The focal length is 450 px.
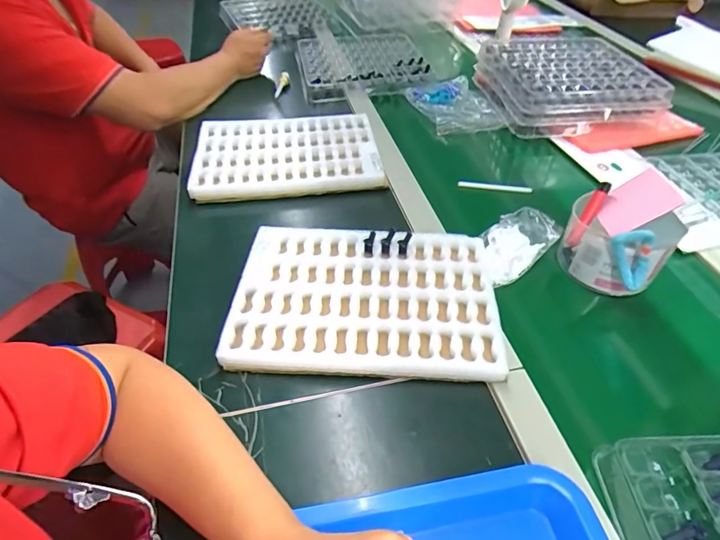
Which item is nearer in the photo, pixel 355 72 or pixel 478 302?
pixel 478 302

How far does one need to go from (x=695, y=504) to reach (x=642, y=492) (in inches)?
1.50

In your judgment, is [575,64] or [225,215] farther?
[575,64]

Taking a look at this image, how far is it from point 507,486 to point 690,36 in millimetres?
1139

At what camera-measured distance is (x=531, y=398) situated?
16.94 inches

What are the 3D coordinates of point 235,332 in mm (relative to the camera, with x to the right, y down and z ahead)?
(-122, 61, 440)

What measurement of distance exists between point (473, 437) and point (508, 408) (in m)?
0.04

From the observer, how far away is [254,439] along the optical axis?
15.39 inches

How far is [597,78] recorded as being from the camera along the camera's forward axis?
756 mm

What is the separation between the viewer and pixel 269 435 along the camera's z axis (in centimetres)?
39.2

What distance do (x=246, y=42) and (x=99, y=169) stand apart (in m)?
0.42

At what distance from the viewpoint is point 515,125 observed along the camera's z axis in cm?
76.5

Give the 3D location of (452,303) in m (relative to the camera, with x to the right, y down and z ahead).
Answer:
(0.097, 0.036, 0.474)

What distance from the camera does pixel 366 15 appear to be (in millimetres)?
1048

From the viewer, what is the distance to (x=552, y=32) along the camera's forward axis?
3.582 feet

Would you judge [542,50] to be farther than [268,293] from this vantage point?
Yes

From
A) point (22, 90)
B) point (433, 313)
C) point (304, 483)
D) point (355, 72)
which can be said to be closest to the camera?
point (304, 483)

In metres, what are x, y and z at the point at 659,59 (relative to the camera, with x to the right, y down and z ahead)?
(0.653, -0.460, 0.982)

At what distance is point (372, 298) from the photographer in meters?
0.47

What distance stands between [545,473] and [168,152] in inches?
38.84

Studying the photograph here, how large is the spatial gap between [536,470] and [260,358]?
25.1 cm

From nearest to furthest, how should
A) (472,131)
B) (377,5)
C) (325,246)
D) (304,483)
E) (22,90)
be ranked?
(304,483), (325,246), (22,90), (472,131), (377,5)

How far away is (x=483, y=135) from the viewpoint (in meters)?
0.78
